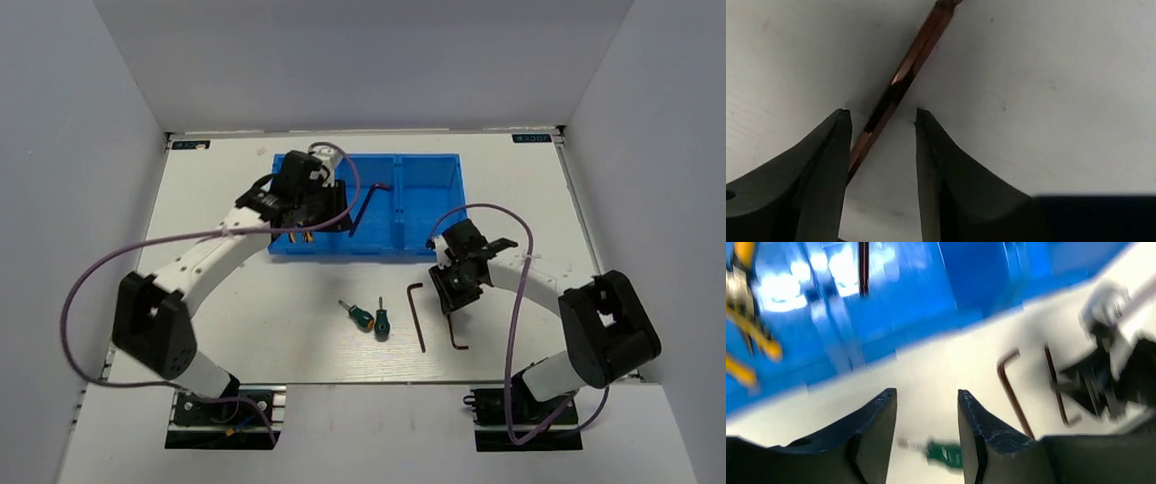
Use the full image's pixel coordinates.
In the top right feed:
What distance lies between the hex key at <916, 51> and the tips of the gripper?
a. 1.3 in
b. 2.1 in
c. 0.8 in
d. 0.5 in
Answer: a. 1.3 in
